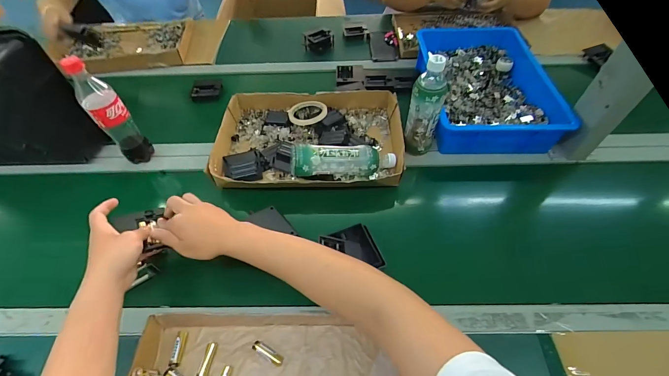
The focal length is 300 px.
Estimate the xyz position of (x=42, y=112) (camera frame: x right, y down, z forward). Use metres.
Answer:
(-0.590, -0.153, 0.613)

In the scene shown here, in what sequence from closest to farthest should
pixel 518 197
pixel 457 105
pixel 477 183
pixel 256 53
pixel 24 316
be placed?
pixel 24 316 < pixel 457 105 < pixel 518 197 < pixel 477 183 < pixel 256 53

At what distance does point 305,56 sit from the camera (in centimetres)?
100.0

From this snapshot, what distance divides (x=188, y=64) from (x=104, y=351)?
2.820 ft

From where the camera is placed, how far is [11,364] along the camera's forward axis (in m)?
0.459

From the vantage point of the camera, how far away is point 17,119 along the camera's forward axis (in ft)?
1.951

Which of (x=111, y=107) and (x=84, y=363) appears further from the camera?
(x=111, y=107)

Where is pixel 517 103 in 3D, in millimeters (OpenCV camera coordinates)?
(443, -205, 736)

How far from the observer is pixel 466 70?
2.784 feet

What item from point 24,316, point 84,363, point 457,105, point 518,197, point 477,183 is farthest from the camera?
point 477,183

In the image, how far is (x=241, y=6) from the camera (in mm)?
1539

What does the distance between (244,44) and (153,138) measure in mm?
590

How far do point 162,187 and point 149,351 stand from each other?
47.2 centimetres

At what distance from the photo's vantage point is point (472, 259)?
3.393 ft

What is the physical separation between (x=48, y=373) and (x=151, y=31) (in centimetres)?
114.0

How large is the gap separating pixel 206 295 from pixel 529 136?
0.761 metres

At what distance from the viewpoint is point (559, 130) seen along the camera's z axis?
0.626 metres

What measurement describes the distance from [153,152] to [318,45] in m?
0.588

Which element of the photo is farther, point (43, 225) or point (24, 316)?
point (43, 225)

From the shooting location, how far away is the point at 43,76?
1.941 feet

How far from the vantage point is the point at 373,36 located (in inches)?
40.26

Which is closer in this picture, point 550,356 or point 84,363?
point 84,363

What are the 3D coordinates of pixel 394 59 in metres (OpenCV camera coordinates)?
(0.186, -0.397, 0.938)
